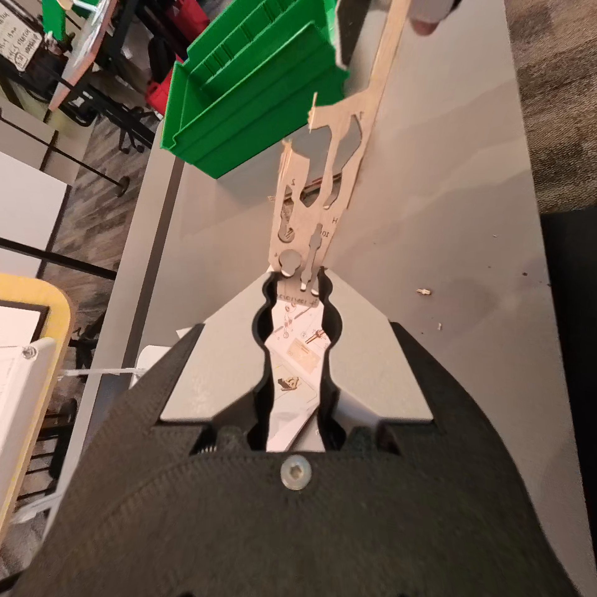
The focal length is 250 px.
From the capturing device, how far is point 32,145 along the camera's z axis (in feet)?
12.23

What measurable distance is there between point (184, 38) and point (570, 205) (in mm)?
3454

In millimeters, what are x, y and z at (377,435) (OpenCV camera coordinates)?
(20, 35, 63)

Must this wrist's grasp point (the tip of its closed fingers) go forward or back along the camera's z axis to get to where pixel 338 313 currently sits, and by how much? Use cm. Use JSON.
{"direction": "back", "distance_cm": 5.4}

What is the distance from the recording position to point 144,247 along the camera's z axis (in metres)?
0.57

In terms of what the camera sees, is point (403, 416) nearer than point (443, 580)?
No

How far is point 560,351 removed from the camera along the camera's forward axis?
0.18m

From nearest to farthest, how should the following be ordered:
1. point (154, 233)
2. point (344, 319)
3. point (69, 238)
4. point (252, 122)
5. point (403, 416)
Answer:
point (403, 416), point (344, 319), point (252, 122), point (154, 233), point (69, 238)

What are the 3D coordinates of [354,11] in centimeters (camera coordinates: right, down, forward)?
(2.8, -14.3, 12.5)

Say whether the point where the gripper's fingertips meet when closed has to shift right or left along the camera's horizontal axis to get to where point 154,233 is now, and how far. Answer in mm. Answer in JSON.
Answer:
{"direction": "left", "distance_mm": 321}

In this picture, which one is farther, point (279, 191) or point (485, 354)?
point (485, 354)

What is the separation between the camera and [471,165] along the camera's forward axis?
9.51 inches

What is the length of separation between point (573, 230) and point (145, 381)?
0.30 meters

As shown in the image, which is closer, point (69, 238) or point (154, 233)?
point (154, 233)

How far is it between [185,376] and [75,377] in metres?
2.83

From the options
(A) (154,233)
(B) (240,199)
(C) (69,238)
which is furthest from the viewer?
(C) (69,238)

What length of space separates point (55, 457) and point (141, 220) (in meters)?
1.99

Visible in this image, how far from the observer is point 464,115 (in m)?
0.26

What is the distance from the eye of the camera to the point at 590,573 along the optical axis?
0.15m

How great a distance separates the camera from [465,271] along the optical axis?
22.2 cm

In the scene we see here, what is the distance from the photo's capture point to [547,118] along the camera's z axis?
0.80m

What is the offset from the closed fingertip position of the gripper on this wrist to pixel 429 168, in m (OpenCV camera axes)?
(0.138, -0.122, 0.112)

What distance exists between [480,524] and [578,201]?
1.06 meters

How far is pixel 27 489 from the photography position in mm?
2039

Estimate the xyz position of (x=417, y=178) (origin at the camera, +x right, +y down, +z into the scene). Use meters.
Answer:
(0.127, -0.129, 0.268)

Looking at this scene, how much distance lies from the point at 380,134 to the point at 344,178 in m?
0.25

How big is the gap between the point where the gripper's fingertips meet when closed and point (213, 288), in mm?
283
